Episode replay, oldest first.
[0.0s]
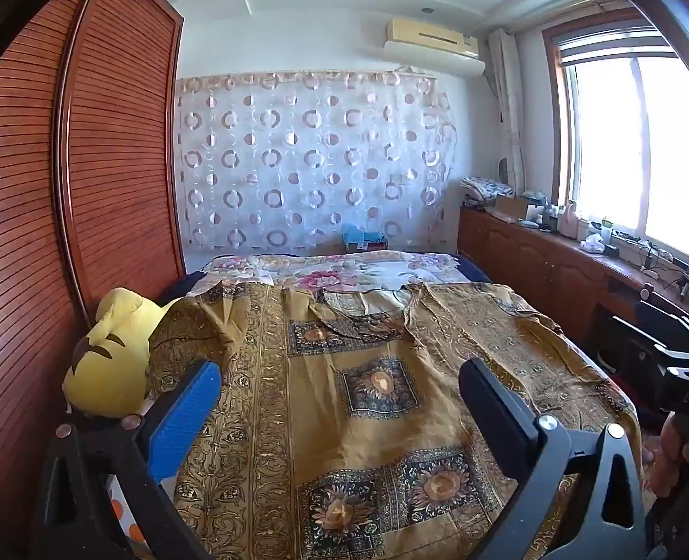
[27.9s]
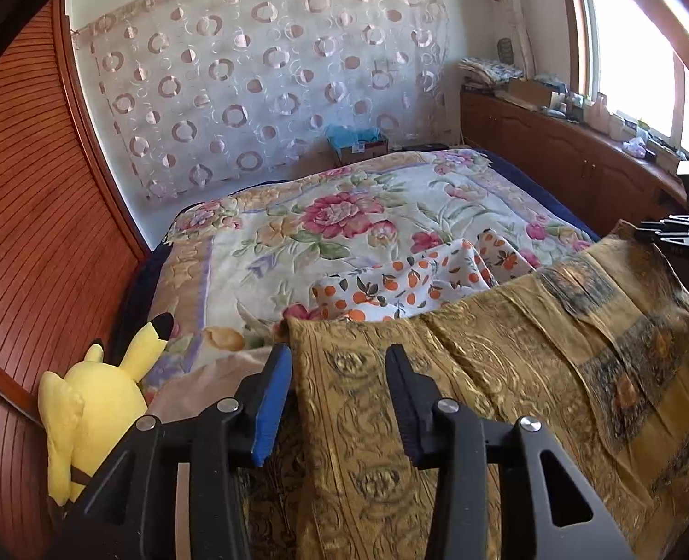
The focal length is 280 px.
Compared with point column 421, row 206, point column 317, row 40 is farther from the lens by 37 cm.
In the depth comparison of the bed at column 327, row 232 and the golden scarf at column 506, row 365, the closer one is the golden scarf.
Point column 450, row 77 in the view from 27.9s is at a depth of 151 cm.
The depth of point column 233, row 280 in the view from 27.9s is 66 cm.
